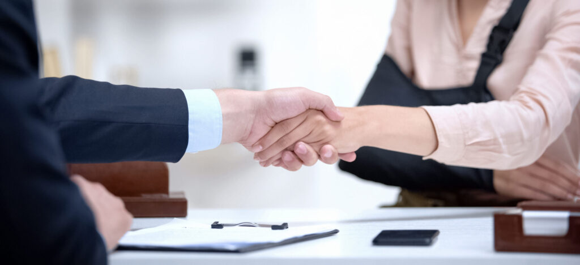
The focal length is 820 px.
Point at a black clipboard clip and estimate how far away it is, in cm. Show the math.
Location: (251, 224)
Opposite edges: (212, 224), (288, 226)
Size in pixels = √((288 − 212)² + (226 − 224)²) = 76 px
Actual size ≈ 11.7 cm
Distance from the camera = focal length × actual size ÷ size in pixels = 820 × 11.7 ÷ 76 = 126.2 cm
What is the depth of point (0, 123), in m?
0.854
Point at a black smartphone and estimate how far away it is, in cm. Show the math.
Location: (405, 238)
Opposite edges: (372, 239), (438, 234)
Size in pixels = √((438 − 372)² + (239 − 234)²) = 66 px
Actual size ≈ 9.1 cm
Distance from the camera = focal length × actual size ÷ size in pixels = 820 × 9.1 ÷ 66 = 113.1 cm
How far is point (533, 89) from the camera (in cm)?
153.3
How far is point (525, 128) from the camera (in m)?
1.510
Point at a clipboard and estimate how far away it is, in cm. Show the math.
Location: (216, 243)
Opposite edges: (120, 242), (337, 231)
Size in pixels = √((337 − 120)² + (242 − 231)²) = 217 px
Actual size ≈ 30.4 cm
Distance from the camera = focal length × actual size ÷ size in pixels = 820 × 30.4 ÷ 217 = 114.9 cm
